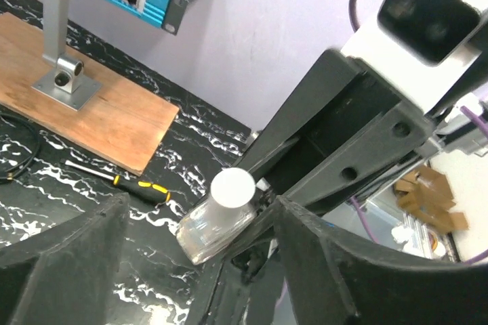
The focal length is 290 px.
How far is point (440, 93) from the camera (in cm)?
15.4
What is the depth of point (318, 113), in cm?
16.4
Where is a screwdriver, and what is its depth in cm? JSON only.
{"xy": [152, 193], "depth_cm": 53.2}
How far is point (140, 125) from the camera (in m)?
0.629
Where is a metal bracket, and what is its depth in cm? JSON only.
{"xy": [64, 84], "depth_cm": 56.5}
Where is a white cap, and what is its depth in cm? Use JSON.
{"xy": [232, 189], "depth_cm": 11.2}
